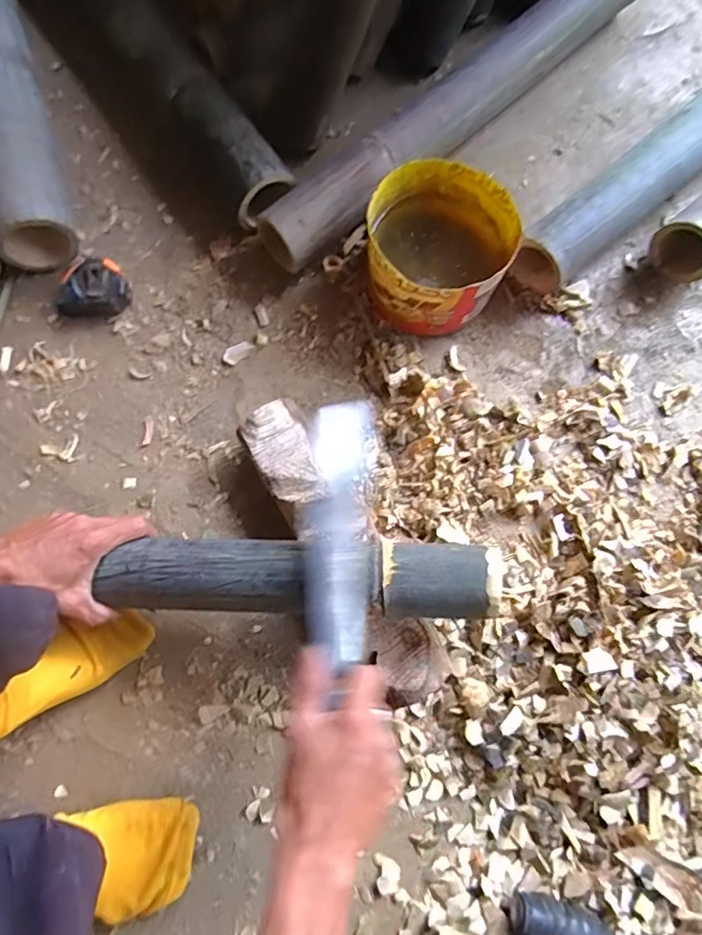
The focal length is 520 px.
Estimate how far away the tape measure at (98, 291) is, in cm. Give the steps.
Edge pixels: (56, 294), (132, 293)
True size ≈ 8.6 cm
Size in pixels = √((132 - 56)² + (294 - 293)²) = 76 px
Depth = focal length × true size / size in pixels = 520 × 8.6 / 76 = 58.8 cm
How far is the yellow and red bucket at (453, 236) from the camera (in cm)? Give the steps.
Edge pixels: (438, 158), (438, 336)
True size ≈ 19.3 cm
Size in pixels = 336 - 158 = 178 px
Depth = focal length × true size / size in pixels = 520 × 19.3 / 178 = 56.4 cm
